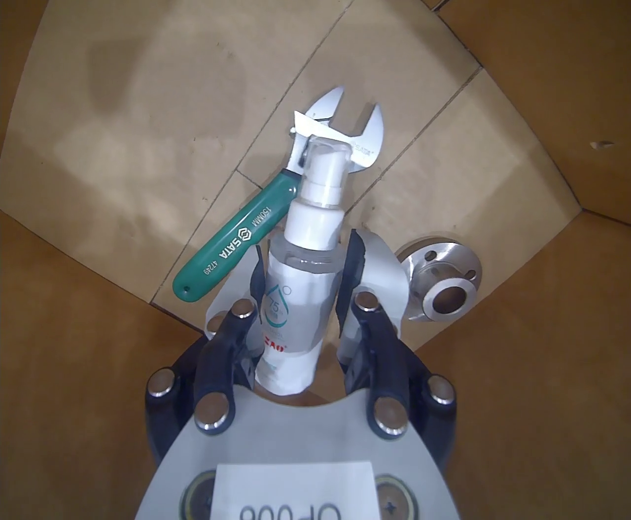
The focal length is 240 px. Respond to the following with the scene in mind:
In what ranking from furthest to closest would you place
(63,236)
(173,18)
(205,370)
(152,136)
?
(63,236), (152,136), (173,18), (205,370)

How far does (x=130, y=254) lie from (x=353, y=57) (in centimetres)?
16.0

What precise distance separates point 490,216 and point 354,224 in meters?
0.078

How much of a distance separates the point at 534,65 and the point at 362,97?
6.6 centimetres

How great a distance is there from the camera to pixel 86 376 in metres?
0.108

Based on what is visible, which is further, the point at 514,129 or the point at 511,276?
the point at 511,276

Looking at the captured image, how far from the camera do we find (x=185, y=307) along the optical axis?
159 mm

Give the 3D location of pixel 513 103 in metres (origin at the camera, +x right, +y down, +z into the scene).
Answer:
(0.099, -0.070, 0.102)

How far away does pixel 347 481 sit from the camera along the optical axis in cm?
4.5

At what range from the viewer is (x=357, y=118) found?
0.109 meters

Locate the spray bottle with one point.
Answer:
(315, 216)

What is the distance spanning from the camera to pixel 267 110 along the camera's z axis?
0.109m

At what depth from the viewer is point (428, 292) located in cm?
12.5

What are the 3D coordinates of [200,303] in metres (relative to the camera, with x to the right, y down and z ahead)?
(-0.071, 0.035, 0.158)

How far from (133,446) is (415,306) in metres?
0.162

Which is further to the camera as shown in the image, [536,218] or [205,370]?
[536,218]

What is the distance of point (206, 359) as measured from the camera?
0.070 meters

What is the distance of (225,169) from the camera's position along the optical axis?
0.121m
